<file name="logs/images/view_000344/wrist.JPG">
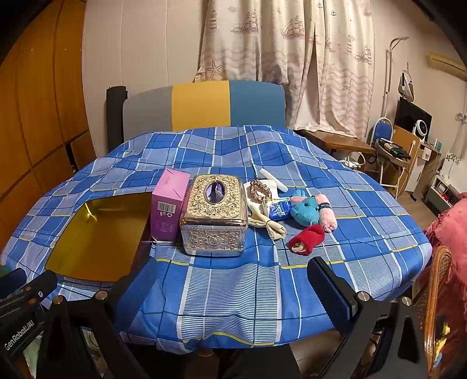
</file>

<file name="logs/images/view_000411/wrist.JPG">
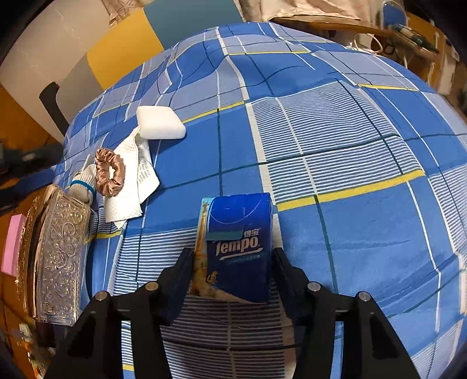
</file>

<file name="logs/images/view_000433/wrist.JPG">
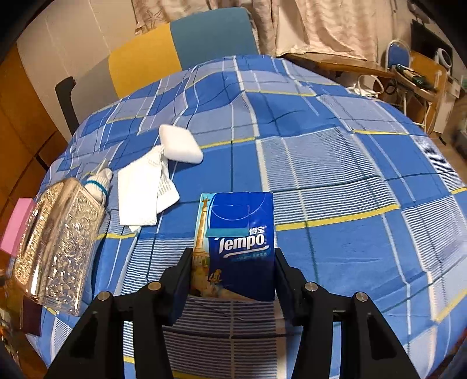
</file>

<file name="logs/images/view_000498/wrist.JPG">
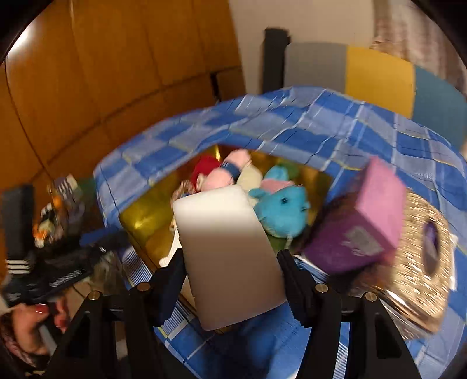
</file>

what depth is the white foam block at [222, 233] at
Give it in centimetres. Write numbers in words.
twelve centimetres
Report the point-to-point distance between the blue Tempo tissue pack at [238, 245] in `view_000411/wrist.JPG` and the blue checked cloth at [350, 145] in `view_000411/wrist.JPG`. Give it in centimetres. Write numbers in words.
fourteen centimetres
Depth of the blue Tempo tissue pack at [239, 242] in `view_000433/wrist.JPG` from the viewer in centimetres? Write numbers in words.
eleven centimetres
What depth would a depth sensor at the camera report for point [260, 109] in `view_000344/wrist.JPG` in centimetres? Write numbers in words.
one hundred five centimetres
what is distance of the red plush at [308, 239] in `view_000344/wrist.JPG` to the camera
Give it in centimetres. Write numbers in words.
thirty-five centimetres
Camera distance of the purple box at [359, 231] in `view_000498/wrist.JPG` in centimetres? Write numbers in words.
twelve centimetres
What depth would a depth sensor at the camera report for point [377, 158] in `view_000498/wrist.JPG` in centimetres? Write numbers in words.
fifteen centimetres
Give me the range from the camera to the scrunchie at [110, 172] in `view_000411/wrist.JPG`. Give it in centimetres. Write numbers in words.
eighteen centimetres
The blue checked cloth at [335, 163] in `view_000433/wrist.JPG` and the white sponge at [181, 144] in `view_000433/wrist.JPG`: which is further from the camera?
the white sponge
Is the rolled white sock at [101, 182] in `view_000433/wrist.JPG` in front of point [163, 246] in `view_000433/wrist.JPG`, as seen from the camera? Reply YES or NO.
NO
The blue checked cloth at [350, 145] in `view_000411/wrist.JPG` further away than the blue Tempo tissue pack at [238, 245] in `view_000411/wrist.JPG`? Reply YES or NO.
YES
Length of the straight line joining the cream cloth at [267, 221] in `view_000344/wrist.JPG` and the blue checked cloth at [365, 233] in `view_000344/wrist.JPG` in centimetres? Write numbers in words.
twenty-nine centimetres
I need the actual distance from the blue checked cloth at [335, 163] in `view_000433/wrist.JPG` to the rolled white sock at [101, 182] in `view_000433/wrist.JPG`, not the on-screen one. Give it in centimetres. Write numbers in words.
thirty-seven centimetres
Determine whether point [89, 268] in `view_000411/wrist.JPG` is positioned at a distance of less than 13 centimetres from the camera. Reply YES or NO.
NO
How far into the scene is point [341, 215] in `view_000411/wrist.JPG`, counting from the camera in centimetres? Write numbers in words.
twelve centimetres
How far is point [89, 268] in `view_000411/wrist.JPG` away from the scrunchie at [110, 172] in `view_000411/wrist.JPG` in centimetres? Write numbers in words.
thirteen centimetres
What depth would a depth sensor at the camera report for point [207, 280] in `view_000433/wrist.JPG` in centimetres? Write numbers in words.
ten centimetres
